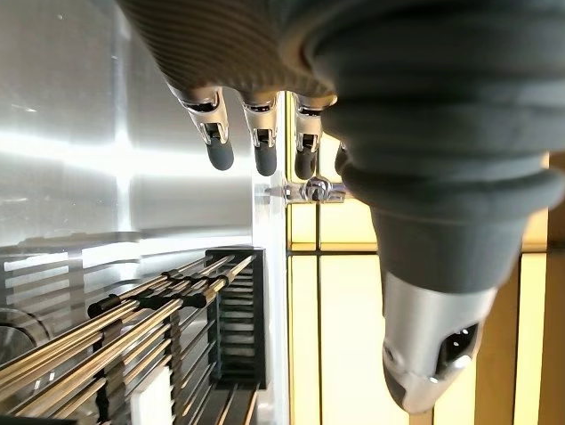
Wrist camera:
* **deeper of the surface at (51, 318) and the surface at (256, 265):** the surface at (256, 265)
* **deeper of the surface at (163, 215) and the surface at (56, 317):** the surface at (163, 215)
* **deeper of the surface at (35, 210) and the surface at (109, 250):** the surface at (109, 250)
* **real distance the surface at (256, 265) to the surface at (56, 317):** 10 inches
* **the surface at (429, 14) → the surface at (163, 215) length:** 18 inches
